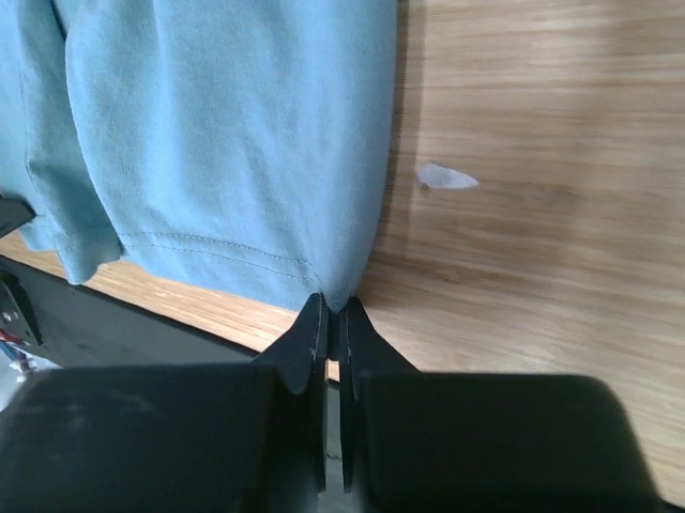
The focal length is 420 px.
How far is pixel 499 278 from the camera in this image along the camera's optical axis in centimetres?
11.9

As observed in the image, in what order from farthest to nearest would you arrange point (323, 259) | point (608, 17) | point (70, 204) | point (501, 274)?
point (70, 204) → point (323, 259) → point (501, 274) → point (608, 17)

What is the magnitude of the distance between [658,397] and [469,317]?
0.05m

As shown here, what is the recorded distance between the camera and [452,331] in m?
0.14

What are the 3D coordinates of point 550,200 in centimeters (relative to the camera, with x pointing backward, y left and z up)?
(-10.2, -5.1, 1.4)

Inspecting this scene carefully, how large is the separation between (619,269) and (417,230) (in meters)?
0.05

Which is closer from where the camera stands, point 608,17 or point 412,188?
point 608,17

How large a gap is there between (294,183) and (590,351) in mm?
100

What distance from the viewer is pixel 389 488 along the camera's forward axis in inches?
1.18

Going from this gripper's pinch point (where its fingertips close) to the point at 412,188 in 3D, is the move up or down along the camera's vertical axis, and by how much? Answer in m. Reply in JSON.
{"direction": "up", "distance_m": 0.037}

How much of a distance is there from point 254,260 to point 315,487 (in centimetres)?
9.4

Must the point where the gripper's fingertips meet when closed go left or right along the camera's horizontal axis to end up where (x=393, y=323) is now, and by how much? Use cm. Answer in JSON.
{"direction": "right", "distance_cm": 2.0}

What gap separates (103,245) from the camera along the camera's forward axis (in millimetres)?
194

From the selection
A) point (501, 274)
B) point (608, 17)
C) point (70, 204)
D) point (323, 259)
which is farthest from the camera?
point (70, 204)

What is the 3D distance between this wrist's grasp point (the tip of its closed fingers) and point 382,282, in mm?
19

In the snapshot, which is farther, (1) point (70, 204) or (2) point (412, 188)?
(1) point (70, 204)

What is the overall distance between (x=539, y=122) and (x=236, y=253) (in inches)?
4.42

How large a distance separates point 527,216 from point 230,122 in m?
0.09

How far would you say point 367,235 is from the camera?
0.13 metres

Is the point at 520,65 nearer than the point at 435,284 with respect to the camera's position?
Yes

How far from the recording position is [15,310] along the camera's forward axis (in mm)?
342

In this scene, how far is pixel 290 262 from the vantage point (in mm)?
151

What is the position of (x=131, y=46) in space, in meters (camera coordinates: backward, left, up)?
(-0.144, 0.074, 0.073)

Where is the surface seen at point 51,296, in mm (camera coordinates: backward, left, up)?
(-311, 219, -30)

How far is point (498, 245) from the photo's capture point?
0.12 meters

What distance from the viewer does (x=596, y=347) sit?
113 millimetres

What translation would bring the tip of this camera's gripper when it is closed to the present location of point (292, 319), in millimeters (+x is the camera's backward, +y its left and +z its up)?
(-27, 19, -8)
